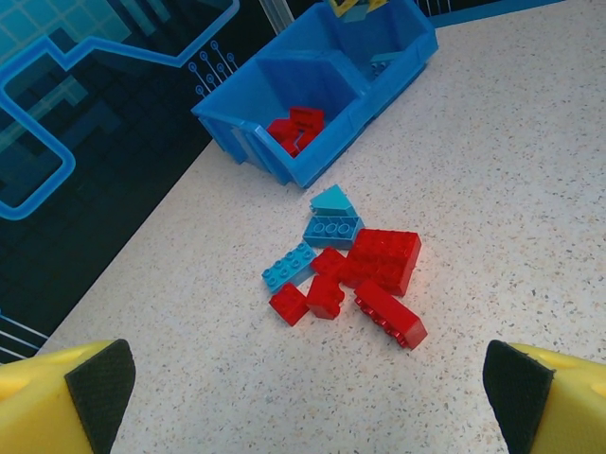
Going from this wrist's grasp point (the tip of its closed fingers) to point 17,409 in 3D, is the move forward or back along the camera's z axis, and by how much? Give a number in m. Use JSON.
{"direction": "back", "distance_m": 0.033}

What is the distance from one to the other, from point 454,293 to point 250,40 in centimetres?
71.8

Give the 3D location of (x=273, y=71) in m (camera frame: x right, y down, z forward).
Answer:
(-0.049, -0.257, 0.607)

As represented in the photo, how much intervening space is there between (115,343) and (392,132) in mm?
479

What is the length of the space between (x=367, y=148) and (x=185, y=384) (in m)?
0.370

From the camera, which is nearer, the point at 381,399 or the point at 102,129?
the point at 381,399

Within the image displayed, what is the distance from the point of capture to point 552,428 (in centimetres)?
6.9

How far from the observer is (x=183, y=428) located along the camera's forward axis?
36.0 cm

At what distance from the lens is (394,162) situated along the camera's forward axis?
469 millimetres

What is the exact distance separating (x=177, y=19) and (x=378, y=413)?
71.8cm

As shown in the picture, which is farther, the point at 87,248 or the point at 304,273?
the point at 87,248

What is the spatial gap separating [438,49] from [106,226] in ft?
2.043

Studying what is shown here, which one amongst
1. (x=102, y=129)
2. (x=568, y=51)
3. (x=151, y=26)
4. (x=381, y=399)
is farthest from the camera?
(x=151, y=26)

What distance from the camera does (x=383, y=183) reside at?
45.2 centimetres

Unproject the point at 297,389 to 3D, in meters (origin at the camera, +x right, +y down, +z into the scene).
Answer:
(-0.005, 0.148, 0.334)

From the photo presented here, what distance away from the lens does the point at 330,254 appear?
39.2cm

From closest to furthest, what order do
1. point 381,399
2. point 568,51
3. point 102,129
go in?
1. point 381,399
2. point 568,51
3. point 102,129

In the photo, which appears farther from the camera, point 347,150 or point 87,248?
point 87,248

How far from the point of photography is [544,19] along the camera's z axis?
51.6 centimetres

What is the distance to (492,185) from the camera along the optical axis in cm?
37.9

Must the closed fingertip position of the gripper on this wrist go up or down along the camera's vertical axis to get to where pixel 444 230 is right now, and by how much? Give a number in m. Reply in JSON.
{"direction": "up", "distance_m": 0.030}

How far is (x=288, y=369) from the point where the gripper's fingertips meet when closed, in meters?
0.278

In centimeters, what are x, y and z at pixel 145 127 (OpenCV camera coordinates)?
(-28.0, -17.7, 65.2)

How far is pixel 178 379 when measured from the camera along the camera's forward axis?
0.402 meters

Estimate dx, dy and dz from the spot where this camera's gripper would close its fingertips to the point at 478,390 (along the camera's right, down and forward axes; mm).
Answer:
(129, 87, 177)

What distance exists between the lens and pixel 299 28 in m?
0.644

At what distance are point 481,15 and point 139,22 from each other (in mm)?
575
